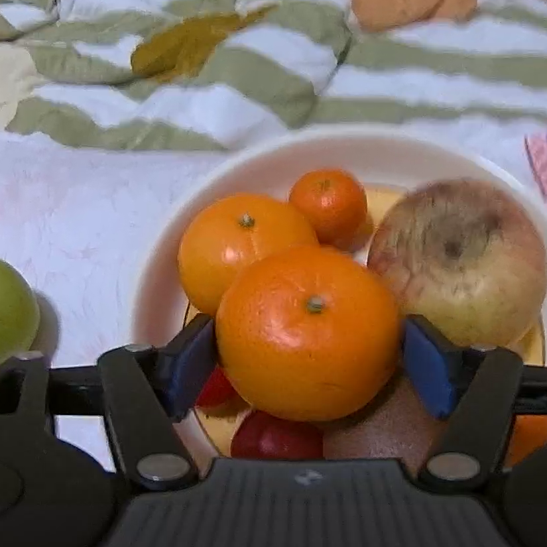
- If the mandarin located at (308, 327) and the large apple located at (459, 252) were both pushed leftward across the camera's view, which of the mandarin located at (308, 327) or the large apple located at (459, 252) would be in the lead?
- the mandarin
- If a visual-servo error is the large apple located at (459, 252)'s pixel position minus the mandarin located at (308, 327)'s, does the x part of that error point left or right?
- right
